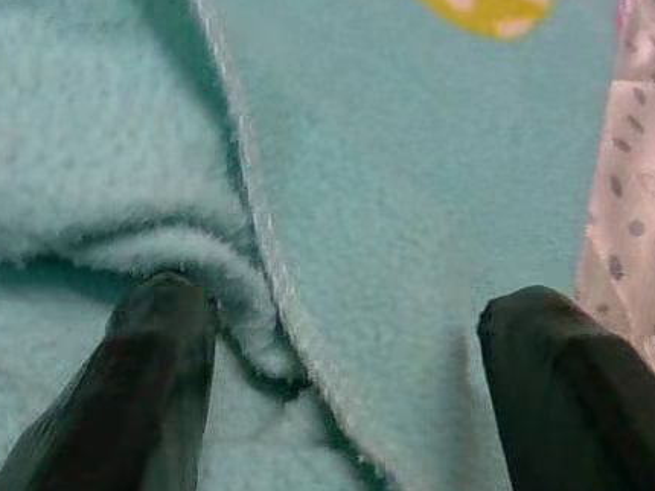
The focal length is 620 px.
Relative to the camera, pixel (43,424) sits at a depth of 0.06 meters.
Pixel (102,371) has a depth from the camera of 0.07 meters.
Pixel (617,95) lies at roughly 0.23 meters from the camera.
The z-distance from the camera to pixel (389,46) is 0.18 meters.
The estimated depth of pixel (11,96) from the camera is 0.10 meters.
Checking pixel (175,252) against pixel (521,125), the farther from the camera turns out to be pixel (521,125).
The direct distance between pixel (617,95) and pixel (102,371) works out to 0.21 meters.
